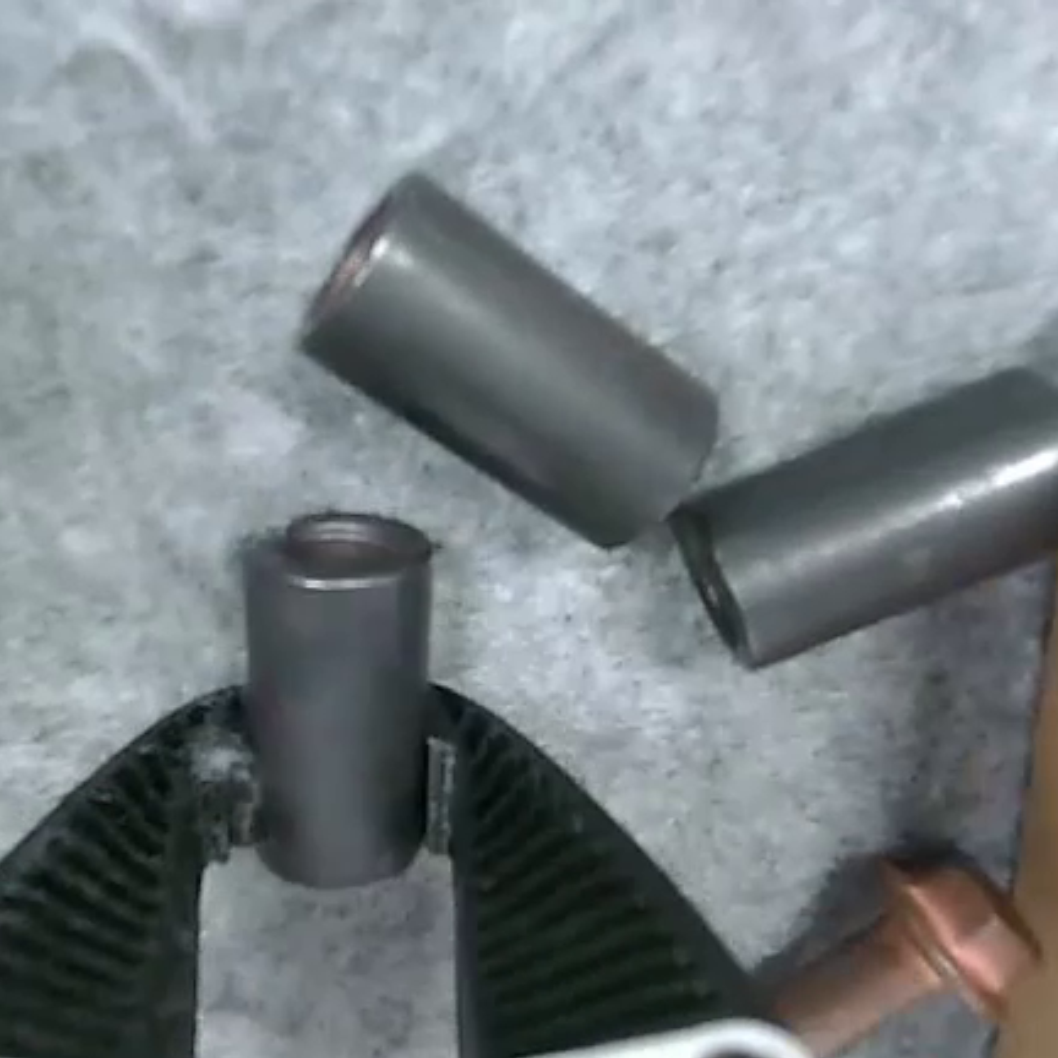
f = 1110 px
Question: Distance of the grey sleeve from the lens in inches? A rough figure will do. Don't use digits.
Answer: Four inches.

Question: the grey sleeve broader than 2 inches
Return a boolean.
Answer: False

